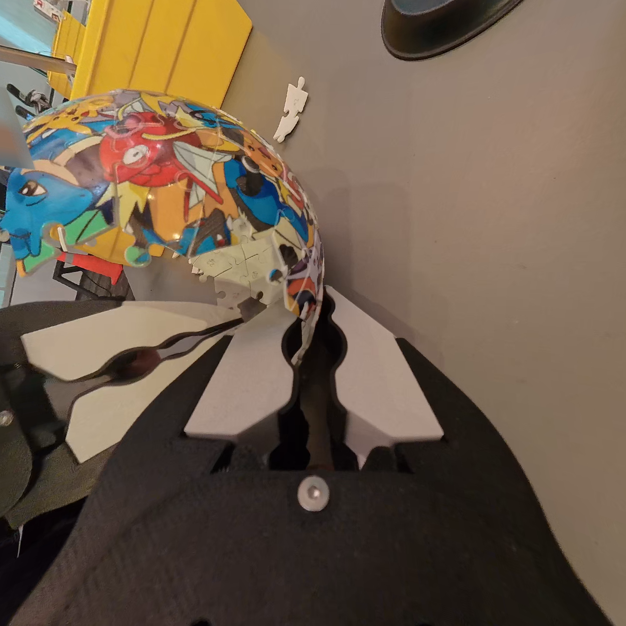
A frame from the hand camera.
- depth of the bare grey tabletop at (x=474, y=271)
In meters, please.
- The camera is 0.106m from the bare grey tabletop at (x=474, y=271).
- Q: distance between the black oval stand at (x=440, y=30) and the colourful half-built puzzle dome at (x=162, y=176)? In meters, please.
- About 0.148m apart.
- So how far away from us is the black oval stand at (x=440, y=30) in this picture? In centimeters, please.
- Maybe 12.3cm.
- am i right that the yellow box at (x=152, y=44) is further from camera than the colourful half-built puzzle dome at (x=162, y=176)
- Yes
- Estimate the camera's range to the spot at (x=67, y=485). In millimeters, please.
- Depth: 114mm.
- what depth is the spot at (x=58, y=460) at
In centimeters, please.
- Roughly 11.4cm.
